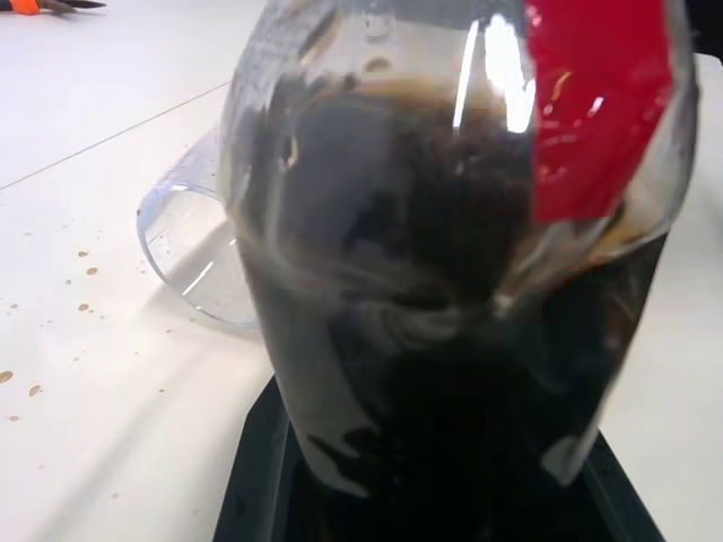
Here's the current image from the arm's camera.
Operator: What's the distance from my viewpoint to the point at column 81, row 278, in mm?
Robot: About 179 mm from the camera.
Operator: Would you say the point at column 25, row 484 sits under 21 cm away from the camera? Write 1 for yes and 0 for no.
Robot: 1
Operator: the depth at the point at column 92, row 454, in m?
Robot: 0.126 m, roughly.
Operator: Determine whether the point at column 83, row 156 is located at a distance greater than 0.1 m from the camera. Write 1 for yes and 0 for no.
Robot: 1
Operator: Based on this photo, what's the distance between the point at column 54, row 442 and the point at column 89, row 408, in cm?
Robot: Around 1.2 cm.
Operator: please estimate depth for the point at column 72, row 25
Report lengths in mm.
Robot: 441 mm.
